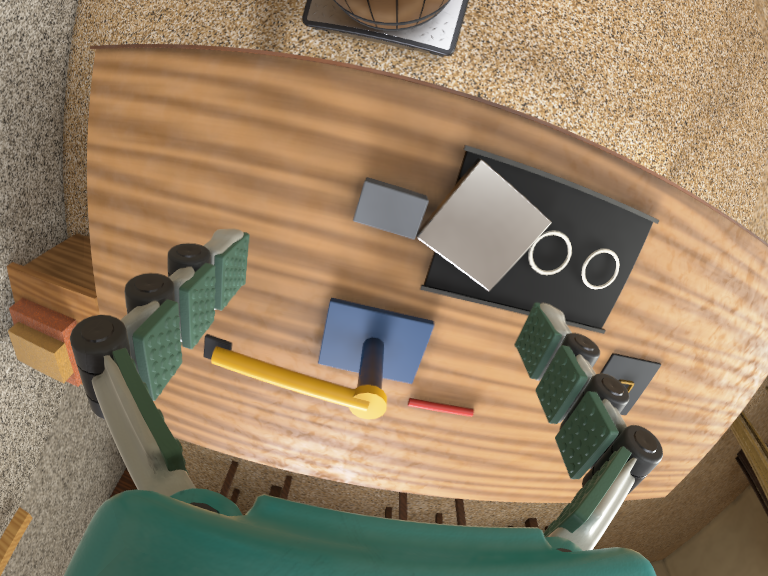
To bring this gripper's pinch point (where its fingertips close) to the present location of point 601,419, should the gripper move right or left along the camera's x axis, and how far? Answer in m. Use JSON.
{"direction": "right", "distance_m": 0.059}

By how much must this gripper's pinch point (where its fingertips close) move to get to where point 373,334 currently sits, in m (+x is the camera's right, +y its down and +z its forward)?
(-0.020, 0.073, 0.465)

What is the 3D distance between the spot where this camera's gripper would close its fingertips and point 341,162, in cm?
40.7

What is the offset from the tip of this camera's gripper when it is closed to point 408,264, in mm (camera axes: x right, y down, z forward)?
(34, -37, 430)

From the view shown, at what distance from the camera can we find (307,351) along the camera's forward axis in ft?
2.173

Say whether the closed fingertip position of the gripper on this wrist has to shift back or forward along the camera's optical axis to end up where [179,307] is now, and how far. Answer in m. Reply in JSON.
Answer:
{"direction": "back", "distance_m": 0.047}

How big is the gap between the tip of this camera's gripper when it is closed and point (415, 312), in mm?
472

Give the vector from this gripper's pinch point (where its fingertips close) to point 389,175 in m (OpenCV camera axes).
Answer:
(0.005, -0.158, 0.368)

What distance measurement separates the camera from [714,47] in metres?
0.955

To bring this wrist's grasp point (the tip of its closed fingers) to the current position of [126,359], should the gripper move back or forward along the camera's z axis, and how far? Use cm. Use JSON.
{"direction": "back", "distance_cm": 8.1}

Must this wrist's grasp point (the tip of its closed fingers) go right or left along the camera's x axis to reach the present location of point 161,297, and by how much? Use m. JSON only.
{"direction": "left", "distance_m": 0.062}

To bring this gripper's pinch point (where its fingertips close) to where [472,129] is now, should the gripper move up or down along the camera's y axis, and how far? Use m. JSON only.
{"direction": "up", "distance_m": 0.218}

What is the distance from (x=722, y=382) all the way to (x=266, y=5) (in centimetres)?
180.7

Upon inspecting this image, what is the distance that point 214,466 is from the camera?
2.191 m

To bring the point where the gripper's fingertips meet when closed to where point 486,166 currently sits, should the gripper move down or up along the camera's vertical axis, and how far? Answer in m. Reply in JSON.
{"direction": "up", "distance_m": 0.162}

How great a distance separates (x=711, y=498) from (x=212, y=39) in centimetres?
534.7

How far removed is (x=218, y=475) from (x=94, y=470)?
36.45 inches

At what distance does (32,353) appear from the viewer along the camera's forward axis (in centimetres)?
101.7

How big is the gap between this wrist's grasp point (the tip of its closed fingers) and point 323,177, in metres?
0.414

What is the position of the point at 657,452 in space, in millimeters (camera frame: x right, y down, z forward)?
(75, 45, 80)
